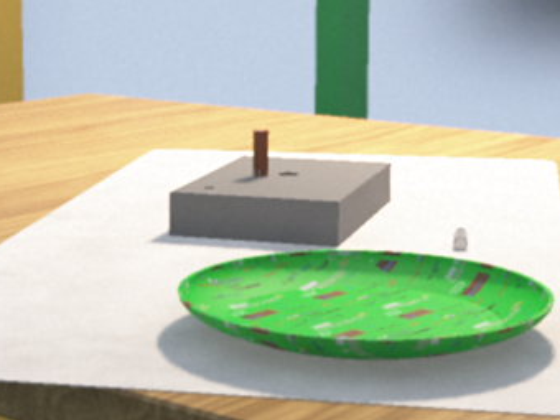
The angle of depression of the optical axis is 11°.
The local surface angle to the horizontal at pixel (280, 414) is 0°.
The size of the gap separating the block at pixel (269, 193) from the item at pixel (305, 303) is 10 cm.
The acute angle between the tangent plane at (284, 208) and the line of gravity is 1°.
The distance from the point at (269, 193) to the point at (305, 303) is 19 cm.
